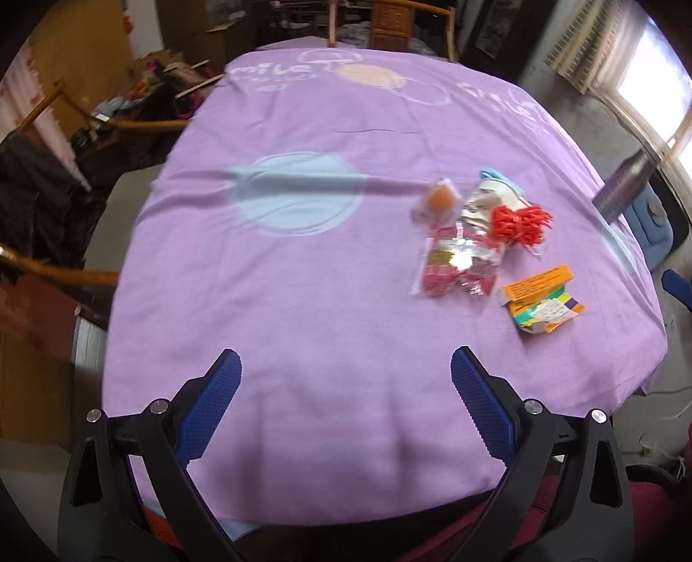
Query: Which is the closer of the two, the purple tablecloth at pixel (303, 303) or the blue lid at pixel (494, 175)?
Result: purple tablecloth
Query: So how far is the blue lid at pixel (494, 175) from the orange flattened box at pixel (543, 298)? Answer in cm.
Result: 15.9
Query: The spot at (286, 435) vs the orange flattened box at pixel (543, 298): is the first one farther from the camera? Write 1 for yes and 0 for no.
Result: 0
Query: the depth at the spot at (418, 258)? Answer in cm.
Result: 25.7
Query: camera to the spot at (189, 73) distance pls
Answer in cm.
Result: 85.4
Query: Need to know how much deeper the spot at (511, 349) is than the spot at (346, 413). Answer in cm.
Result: 3.2
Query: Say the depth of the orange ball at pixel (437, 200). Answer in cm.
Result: 25.6
